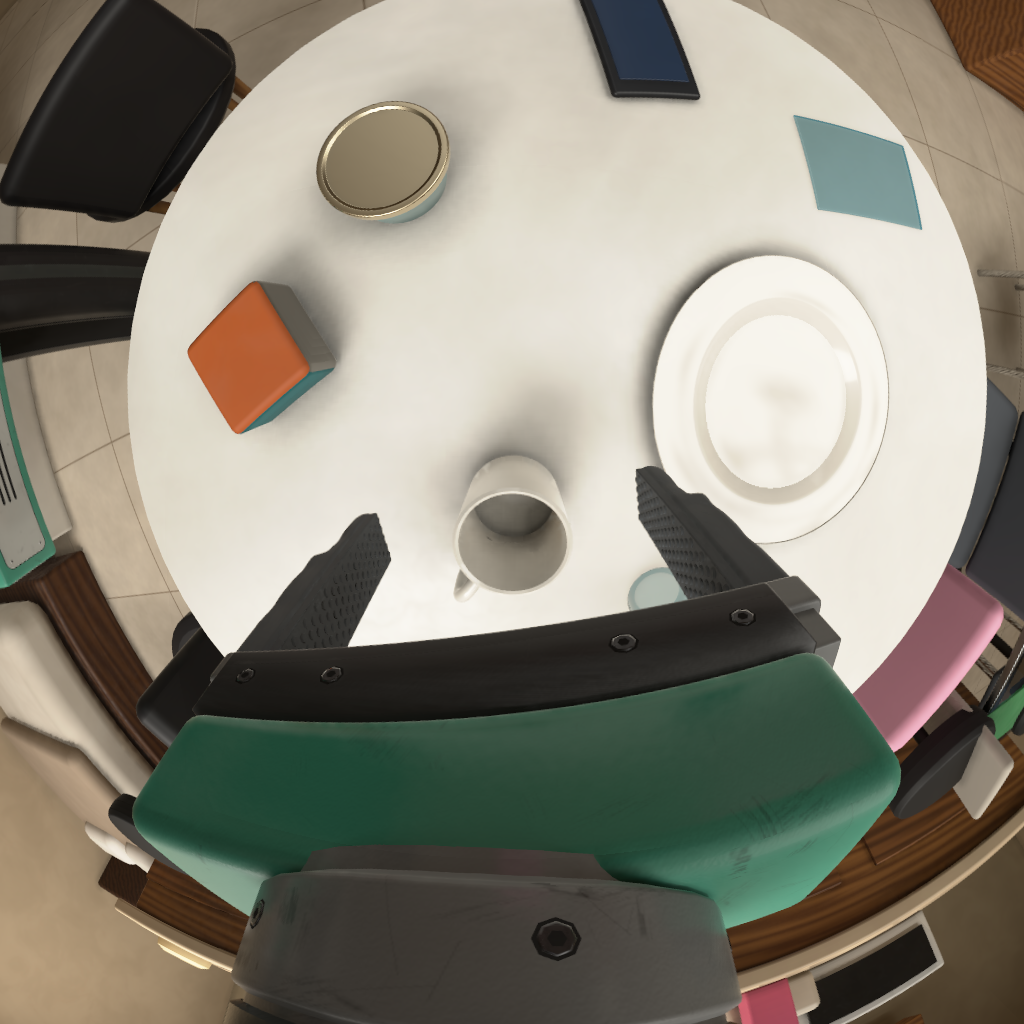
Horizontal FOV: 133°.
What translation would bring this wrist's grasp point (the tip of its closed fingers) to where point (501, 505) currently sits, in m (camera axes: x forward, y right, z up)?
(0.185, -0.007, 0.007)

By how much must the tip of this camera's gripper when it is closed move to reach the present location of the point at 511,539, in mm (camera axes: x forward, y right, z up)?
(191, 1, -22)

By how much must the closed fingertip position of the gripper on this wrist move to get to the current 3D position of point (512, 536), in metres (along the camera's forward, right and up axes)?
(0.195, 0.002, -0.019)

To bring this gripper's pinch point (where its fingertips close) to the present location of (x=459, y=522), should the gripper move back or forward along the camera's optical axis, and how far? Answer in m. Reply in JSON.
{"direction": "forward", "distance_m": 0.098}

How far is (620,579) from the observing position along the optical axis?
0.404m

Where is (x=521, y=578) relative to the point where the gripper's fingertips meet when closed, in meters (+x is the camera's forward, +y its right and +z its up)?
(0.133, 0.009, -0.046)

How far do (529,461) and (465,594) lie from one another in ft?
0.374

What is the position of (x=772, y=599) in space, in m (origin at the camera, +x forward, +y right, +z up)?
(0.067, 0.045, -0.015)

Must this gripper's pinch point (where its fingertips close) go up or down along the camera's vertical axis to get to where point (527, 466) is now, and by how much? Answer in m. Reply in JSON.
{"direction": "up", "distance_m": 0.036}

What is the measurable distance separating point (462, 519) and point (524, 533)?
0.349 feet

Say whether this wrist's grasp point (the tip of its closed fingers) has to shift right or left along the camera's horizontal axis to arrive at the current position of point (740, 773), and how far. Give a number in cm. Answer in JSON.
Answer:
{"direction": "right", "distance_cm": 2.7}

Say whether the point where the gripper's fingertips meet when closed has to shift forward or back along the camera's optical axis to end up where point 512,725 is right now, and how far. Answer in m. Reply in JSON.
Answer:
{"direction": "back", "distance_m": 0.132}

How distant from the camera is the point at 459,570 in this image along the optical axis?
36.3 centimetres

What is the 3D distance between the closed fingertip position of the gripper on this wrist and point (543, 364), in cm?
18.9

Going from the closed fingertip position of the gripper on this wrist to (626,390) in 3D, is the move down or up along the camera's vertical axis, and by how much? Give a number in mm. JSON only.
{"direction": "up", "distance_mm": 99}

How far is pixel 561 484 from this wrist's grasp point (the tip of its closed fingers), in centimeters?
19.0

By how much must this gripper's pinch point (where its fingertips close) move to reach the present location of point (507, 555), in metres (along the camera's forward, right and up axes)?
(0.165, -0.002, -0.033)

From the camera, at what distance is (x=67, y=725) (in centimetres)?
98.3

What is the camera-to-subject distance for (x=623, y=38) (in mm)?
206

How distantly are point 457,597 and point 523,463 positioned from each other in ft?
0.369
